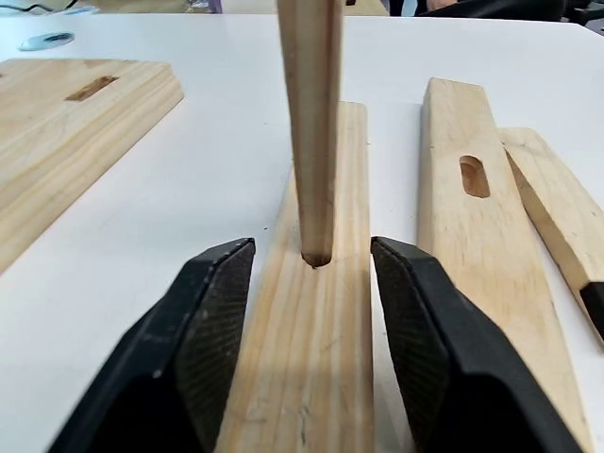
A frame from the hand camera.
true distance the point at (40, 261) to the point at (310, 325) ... 13.4cm.
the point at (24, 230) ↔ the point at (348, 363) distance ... 16.1cm.
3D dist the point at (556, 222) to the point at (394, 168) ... 8.5cm.
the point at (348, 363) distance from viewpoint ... 8.2cm.
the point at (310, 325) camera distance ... 8.9cm.
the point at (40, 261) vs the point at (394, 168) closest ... The point at (40, 261).
